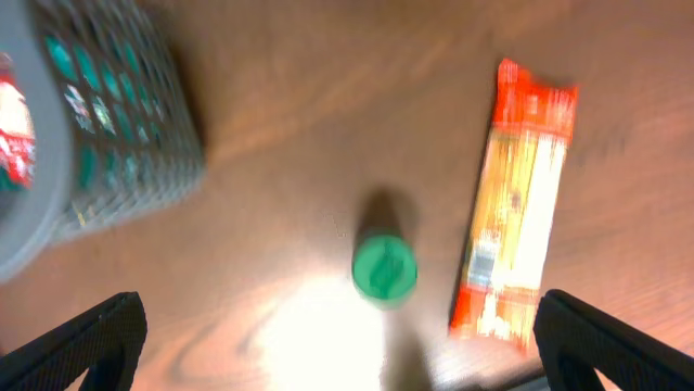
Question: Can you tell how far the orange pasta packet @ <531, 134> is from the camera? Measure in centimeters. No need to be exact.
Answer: Somewhere near 39 cm.

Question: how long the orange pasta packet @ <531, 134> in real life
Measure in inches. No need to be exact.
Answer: Maybe 11 in.

